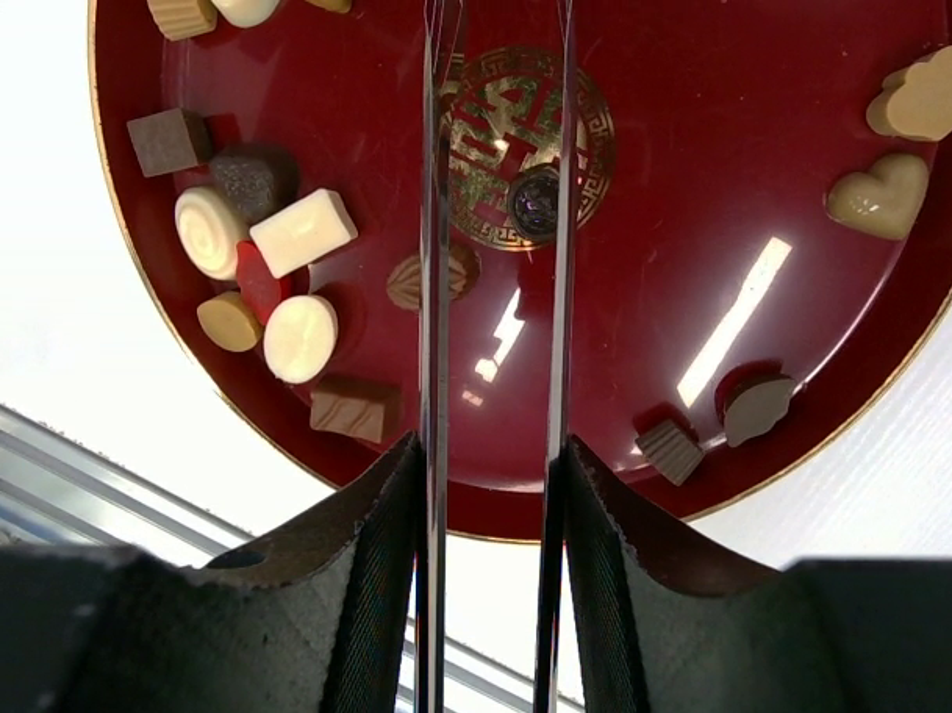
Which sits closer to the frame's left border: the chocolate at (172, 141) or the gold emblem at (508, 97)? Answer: the chocolate
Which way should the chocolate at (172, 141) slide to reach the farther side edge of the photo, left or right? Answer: right
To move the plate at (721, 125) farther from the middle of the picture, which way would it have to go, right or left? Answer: right
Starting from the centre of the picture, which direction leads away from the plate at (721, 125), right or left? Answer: left
